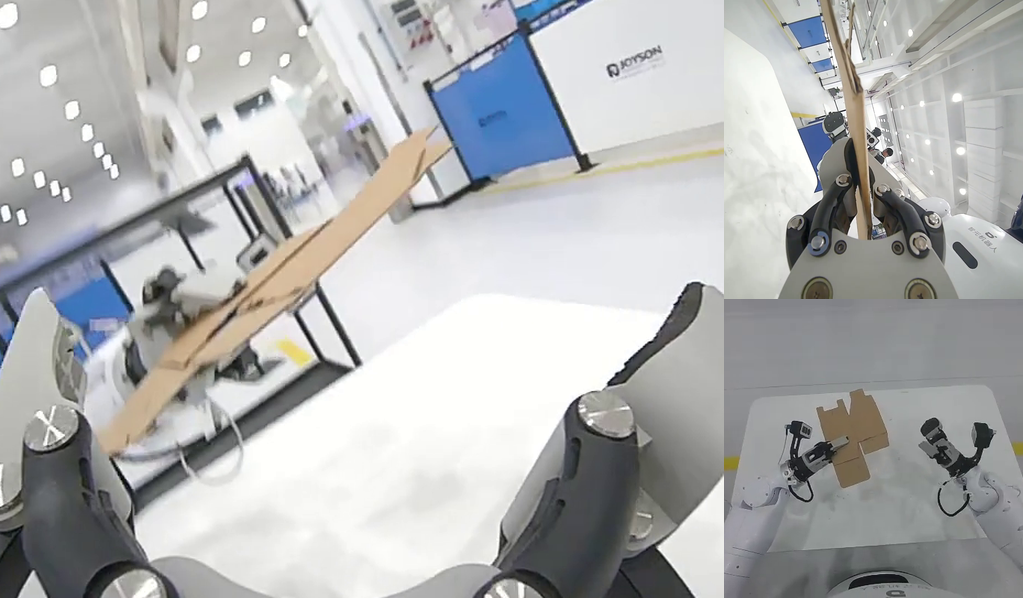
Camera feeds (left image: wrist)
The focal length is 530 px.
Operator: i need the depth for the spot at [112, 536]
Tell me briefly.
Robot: Approximately 2.8 in.
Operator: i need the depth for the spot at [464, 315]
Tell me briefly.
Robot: Approximately 30.3 in.
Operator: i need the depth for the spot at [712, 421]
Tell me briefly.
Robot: Approximately 3.5 in.
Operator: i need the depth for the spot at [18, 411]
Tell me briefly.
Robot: Approximately 3.8 in.
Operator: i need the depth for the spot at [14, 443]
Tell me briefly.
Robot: Approximately 3.6 in.
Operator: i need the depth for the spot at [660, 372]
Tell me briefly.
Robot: Approximately 3.6 in.
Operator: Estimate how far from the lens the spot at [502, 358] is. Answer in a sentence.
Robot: That's 23.8 in.
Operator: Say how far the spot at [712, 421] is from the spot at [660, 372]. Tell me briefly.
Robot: 0.4 in or so.
